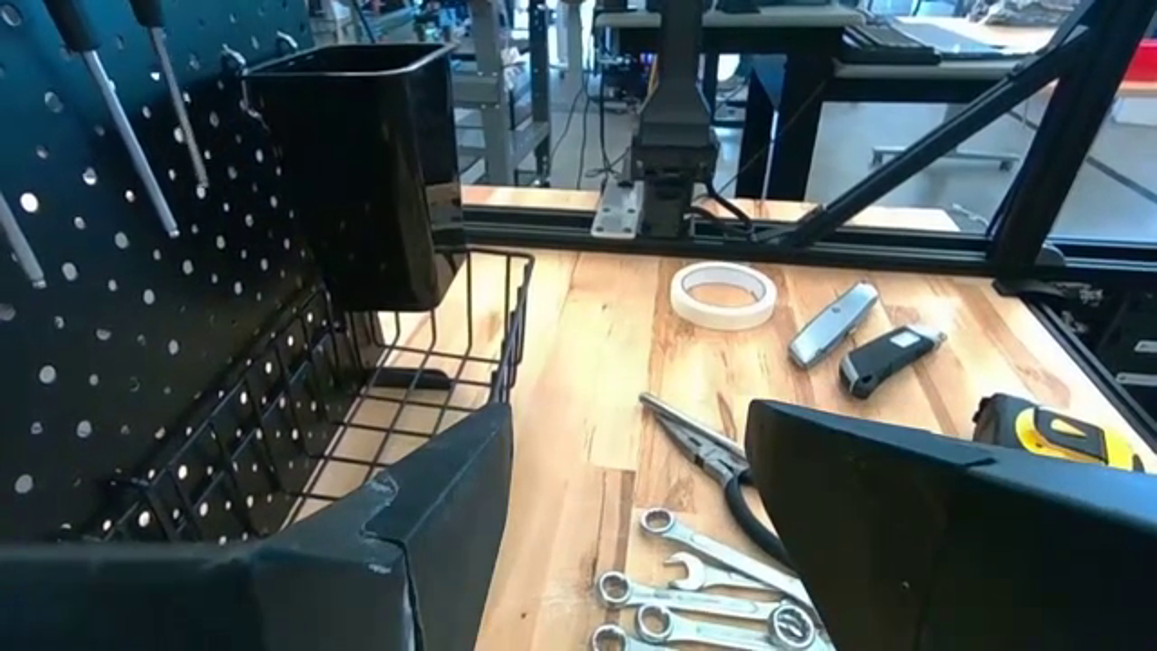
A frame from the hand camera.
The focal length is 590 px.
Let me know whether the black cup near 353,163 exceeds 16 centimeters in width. No.
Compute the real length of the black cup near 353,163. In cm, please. 14.9
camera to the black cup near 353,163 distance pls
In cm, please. 28.0
